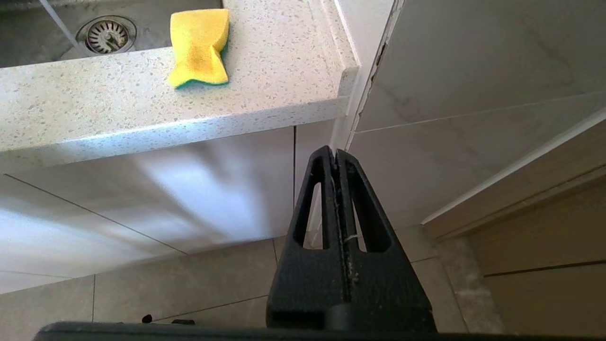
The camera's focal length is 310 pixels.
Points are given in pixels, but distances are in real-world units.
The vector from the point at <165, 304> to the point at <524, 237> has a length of 120 centimetres.
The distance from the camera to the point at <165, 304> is 109 centimetres.
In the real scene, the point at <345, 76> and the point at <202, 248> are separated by 98 centimetres, point to point.
